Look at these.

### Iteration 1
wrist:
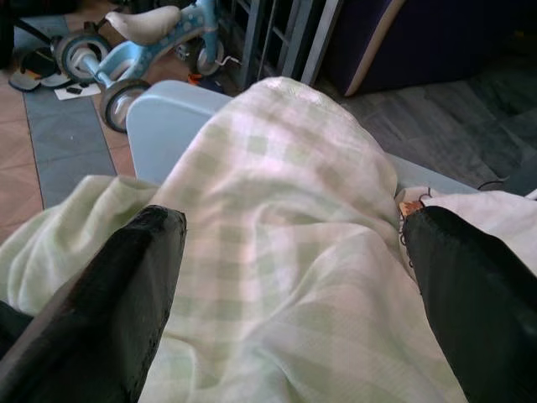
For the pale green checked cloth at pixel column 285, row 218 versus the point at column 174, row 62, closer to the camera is the pale green checked cloth at pixel column 285, row 218.
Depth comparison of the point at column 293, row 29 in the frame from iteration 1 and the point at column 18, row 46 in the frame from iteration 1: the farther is the point at column 18, row 46 in the frame from iteration 1.

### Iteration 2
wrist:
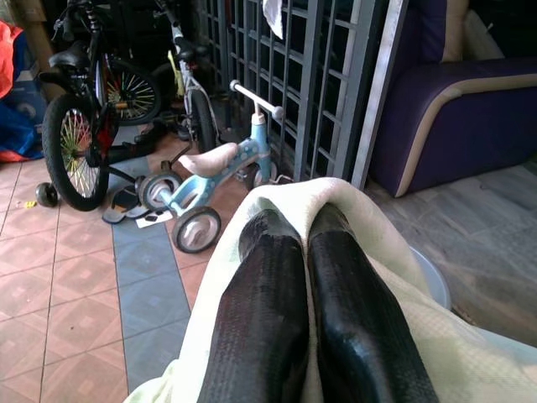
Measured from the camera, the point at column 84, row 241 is 1209 mm away.
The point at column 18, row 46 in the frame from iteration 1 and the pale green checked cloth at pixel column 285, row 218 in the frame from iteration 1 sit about 1407 mm from each other.
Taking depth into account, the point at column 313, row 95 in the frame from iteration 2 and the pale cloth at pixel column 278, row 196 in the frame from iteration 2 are 1087 mm apart.

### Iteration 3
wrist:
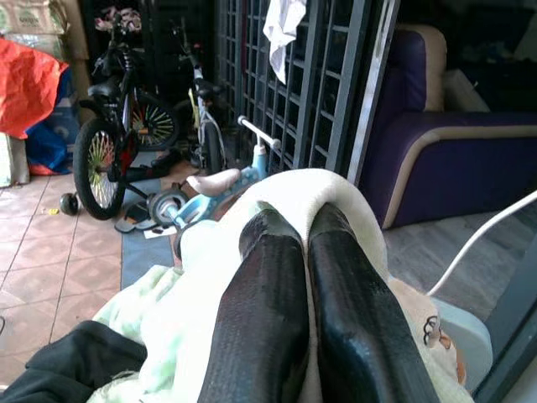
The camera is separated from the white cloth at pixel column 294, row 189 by 95 mm.
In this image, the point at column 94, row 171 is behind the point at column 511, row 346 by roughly 777 mm.
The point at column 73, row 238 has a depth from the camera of 1379 mm.

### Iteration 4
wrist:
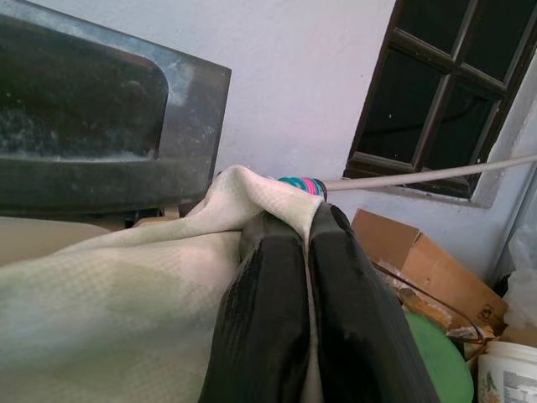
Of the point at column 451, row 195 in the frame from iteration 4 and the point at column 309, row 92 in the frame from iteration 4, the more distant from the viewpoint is the point at column 451, row 195 in the frame from iteration 4.
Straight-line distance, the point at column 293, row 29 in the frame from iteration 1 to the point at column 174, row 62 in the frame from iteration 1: 522 mm.
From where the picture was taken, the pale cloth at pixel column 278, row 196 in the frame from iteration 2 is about 92 mm away.
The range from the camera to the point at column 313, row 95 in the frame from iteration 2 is 1118 mm.
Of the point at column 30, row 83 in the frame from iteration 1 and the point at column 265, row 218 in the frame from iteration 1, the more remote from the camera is the point at column 30, row 83 in the frame from iteration 1.
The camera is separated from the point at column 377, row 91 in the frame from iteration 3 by 1120 mm.
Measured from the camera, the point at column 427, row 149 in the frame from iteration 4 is 1057 mm away.
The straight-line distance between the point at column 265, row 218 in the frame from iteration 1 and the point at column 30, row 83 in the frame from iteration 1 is 1202 mm.
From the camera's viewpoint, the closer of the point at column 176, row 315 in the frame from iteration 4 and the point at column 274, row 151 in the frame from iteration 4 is the point at column 176, row 315 in the frame from iteration 4.
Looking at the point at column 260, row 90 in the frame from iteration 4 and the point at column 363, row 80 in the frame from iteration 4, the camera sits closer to the point at column 260, row 90 in the frame from iteration 4.
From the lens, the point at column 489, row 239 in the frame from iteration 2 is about 1215 mm away.
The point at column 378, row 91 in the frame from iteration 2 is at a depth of 1026 mm.
